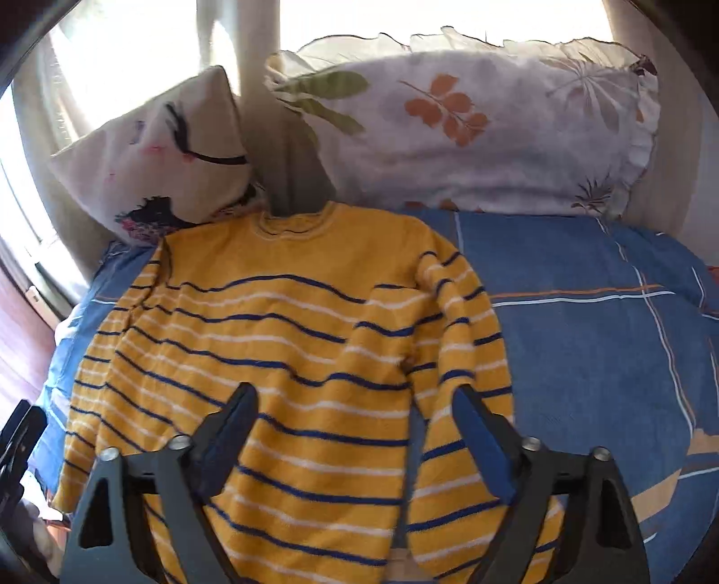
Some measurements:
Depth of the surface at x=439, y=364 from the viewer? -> about 6.4 in
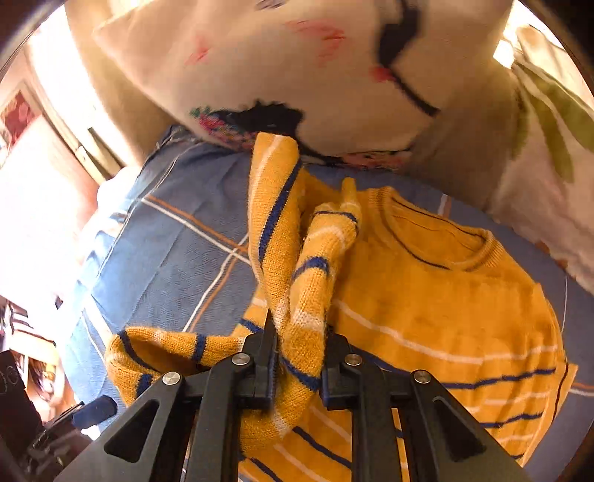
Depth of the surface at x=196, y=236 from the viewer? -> about 10.0 in
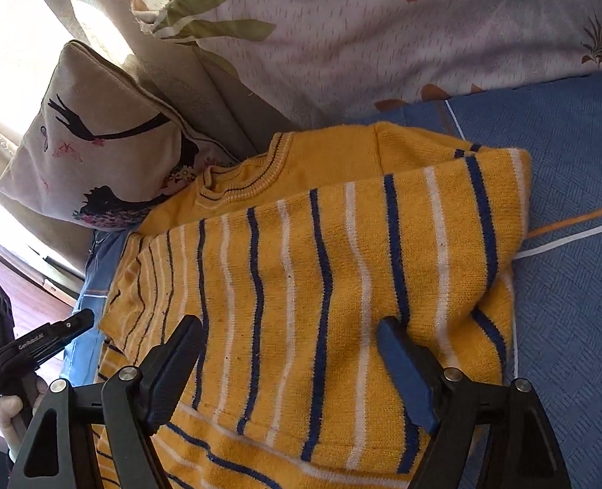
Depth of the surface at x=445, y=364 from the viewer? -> about 3.3 in
